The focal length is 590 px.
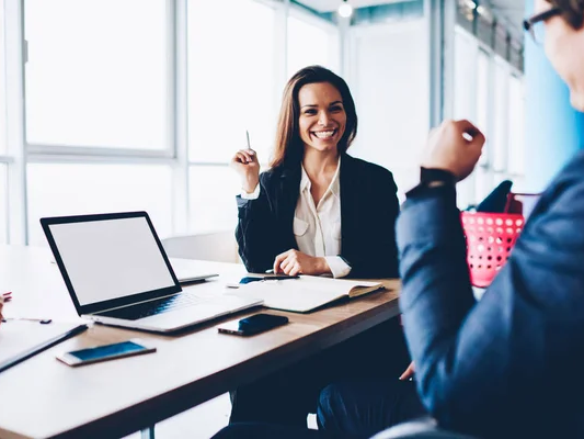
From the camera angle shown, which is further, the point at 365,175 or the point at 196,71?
the point at 196,71

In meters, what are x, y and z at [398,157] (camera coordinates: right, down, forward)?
(1.18, -0.69, 6.53)

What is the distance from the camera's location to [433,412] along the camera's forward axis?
60 centimetres

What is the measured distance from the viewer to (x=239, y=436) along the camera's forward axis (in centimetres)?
105

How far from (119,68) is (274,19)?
6.58ft

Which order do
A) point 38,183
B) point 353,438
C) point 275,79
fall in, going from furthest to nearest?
point 275,79 > point 38,183 > point 353,438

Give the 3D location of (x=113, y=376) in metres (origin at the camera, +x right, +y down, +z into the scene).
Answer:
(-0.24, 0.21, 0.80)

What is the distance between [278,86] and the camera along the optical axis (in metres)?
5.45

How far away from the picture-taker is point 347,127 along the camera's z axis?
2225mm

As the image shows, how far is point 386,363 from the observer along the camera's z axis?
1708mm

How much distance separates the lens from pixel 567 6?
24.4 inches

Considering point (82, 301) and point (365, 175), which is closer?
point (82, 301)

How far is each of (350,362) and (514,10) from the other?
24.0ft

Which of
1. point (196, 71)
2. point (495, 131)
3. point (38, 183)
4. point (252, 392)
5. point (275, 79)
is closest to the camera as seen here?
point (252, 392)

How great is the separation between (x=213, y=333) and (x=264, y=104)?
4531 mm

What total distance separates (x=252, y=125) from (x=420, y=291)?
15.4ft

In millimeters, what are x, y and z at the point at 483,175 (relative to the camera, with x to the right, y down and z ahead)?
(2718, -629, 8309)

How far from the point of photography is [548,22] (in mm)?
657

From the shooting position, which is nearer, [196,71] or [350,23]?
[196,71]

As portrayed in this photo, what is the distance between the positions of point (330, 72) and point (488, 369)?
1.77 metres

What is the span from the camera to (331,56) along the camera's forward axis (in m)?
6.63

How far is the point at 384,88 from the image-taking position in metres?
6.53

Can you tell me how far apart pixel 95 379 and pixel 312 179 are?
1422 mm
